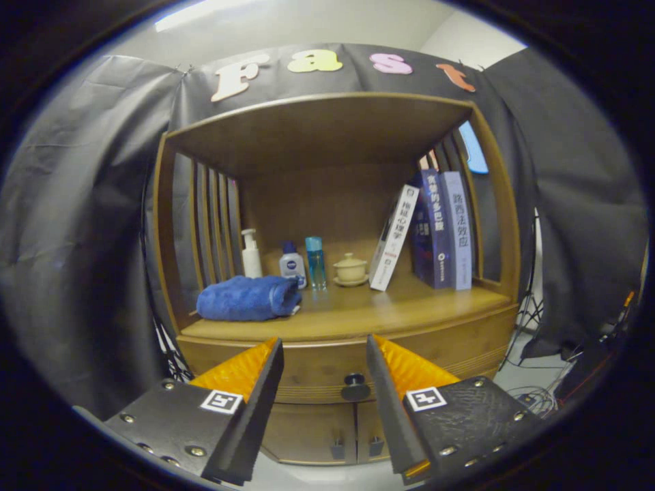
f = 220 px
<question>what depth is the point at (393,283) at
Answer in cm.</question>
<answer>49.5</answer>
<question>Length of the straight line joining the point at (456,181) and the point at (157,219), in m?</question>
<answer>0.516</answer>
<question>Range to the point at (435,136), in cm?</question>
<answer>40.1</answer>
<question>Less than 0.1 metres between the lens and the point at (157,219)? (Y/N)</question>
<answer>N</answer>
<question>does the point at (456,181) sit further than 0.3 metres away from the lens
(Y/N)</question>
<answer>Y</answer>
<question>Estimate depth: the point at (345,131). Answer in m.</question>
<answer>0.388</answer>
